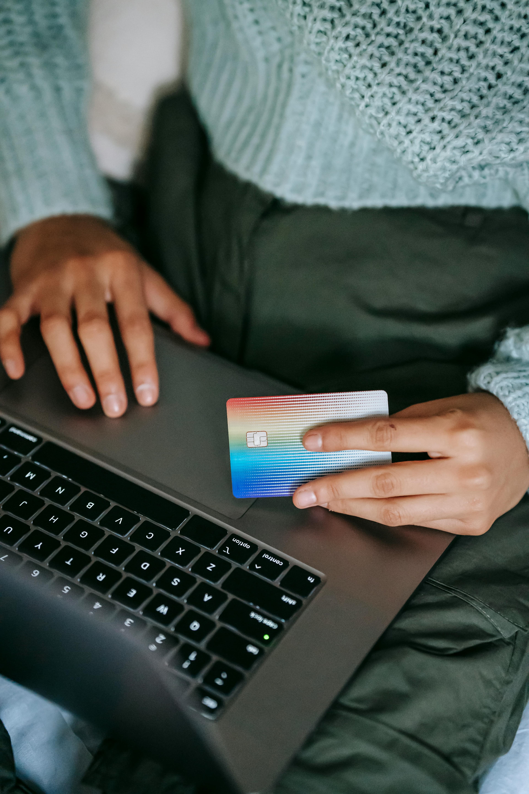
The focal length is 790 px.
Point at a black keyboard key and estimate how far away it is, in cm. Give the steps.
Pixel: (111, 486)
Edges: (40, 449), (184, 519)
Size in the image = √((184 − 40)² + (519 − 449)²) = 160 px
Real size ≈ 8.9 cm
Depth = focal length × real size ÷ size in the image = 790 × 8.9 ÷ 160 = 43.9 cm
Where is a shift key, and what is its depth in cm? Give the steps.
Pixel: (261, 594)
Edges: (227, 578), (297, 611)
Size in the image = √((297 − 227)² + (611 − 578)²) = 77 px
Real size ≈ 3.9 cm
Depth = focal length × real size ÷ size in the image = 790 × 3.9 ÷ 77 = 40.0 cm
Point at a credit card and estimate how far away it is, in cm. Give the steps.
Pixel: (283, 435)
Edges: (231, 457), (386, 411)
Size in the image = √((386 − 231)² + (457 − 411)²) = 162 px
Real size ≈ 8.9 cm
Depth = focal length × real size ÷ size in the image = 790 × 8.9 ÷ 162 = 43.4 cm
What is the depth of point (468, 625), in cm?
42.7
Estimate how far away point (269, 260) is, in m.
0.535
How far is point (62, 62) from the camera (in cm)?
59.8
